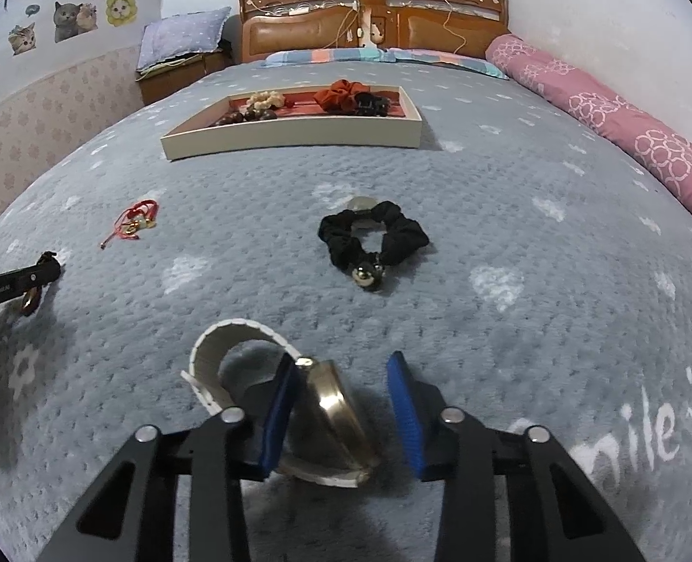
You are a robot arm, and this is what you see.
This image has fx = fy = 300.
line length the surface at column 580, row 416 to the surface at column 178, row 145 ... 457 millimeters
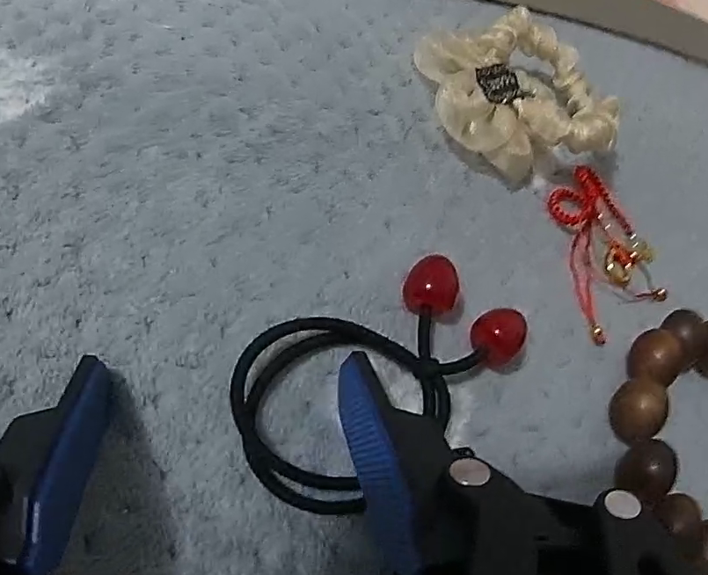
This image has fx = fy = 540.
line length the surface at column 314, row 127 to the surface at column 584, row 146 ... 96 millimeters
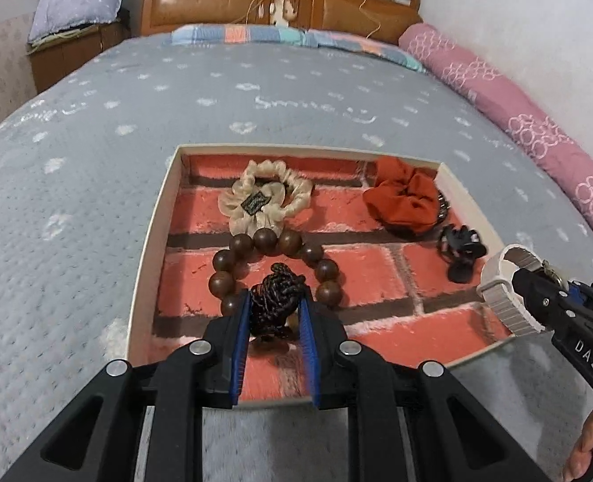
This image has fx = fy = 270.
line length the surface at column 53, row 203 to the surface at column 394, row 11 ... 1948 millimeters
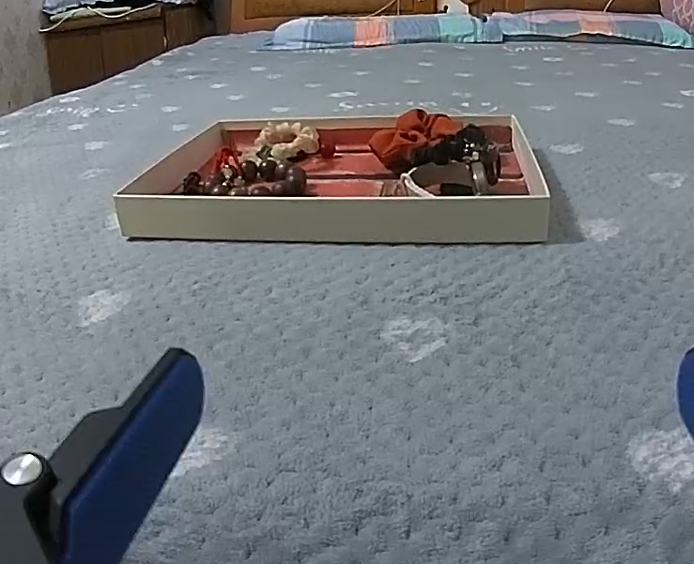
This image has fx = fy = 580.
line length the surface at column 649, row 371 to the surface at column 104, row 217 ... 444 millimeters
